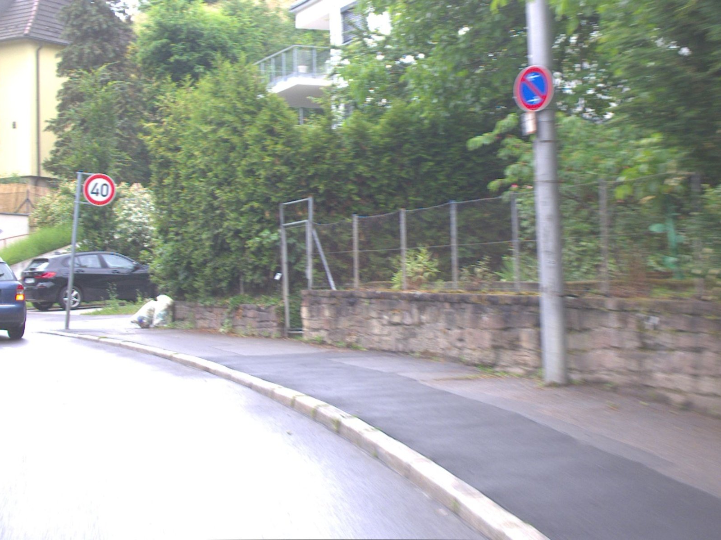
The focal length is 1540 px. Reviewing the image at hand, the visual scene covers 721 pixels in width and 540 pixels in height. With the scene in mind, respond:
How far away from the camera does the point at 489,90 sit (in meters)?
25.1

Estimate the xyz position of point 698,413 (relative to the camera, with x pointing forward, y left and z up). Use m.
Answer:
(11.64, -2.54, -1.07)

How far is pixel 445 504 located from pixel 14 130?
61.1 metres

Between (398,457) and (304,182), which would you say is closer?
(398,457)

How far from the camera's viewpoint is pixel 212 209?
27128 mm

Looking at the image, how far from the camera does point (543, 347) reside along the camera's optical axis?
15.2 m

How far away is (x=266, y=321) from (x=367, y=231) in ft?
7.32

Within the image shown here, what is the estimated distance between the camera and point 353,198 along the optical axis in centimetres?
2516

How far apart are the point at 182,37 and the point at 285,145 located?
140ft

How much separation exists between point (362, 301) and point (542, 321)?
20.5 ft

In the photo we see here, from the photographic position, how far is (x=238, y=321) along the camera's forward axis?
26.5 metres

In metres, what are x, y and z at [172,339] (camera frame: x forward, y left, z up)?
(23.81, 2.90, -1.07)

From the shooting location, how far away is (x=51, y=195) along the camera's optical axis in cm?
5902

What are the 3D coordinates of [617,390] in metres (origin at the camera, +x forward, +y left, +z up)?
(13.29, -2.21, -1.03)

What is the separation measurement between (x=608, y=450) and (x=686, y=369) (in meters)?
2.05

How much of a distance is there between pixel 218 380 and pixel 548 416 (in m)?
5.94

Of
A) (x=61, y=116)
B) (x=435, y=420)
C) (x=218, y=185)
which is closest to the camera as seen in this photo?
(x=435, y=420)

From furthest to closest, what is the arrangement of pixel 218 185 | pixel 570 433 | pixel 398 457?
pixel 218 185
pixel 570 433
pixel 398 457

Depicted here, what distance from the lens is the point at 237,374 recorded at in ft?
56.7

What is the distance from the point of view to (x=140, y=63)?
206ft

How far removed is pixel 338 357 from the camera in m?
19.0

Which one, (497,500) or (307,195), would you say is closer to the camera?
(497,500)

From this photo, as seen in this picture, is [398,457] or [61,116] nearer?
[398,457]
